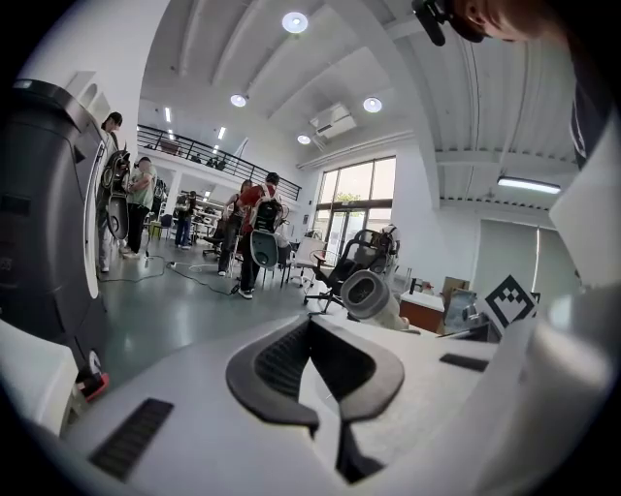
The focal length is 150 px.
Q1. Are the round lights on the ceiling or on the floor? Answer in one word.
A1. Ceiling

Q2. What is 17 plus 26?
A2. It's 43.

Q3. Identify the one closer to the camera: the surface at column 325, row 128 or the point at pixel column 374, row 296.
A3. The point at pixel column 374, row 296.

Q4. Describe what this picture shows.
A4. A fisheye view of a bright, high-ceilinged workspace with several people standing around, office chairs, a tall window and a gripper in the foreground.

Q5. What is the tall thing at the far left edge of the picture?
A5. It is a large dark grey machine with a rounded top.

